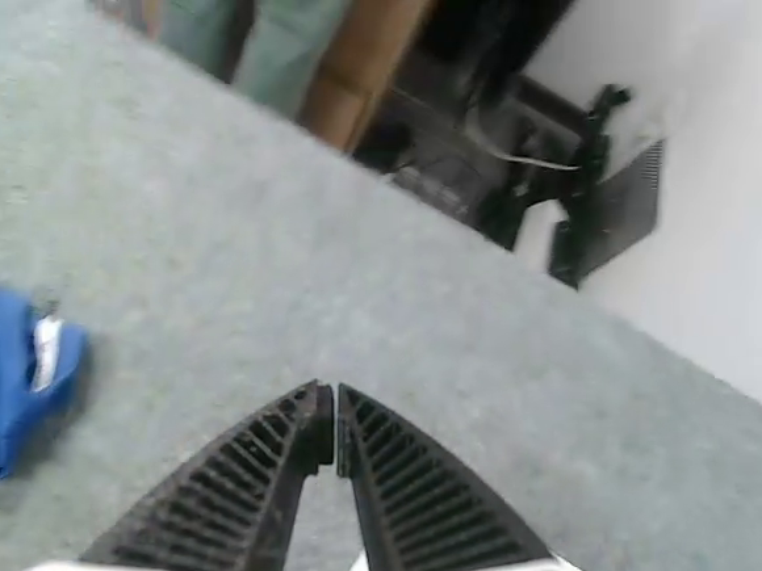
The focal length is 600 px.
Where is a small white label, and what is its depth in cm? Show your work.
Location: (46, 331)
Edges: (40, 389), (50, 315)
Size in pixels = sqrt((50 - 40)**2 + (389 - 315)**2) = 75 px
Real size ~ 4.6 cm
Distance = focal length * real size / size in pixels = 600 * 4.6 / 75 = 36.8 cm
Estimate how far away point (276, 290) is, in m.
0.416
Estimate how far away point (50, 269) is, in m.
0.376
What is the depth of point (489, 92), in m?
1.623
